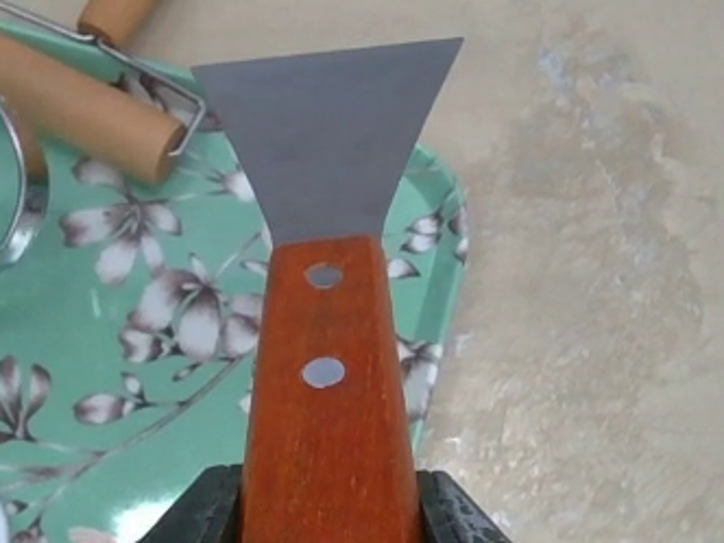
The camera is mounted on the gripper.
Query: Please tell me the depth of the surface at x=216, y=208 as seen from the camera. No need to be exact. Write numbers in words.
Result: forty-two centimetres
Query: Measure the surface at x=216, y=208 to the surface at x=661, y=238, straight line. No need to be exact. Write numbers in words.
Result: twenty centimetres
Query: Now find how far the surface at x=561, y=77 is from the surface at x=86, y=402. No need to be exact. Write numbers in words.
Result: twenty-six centimetres
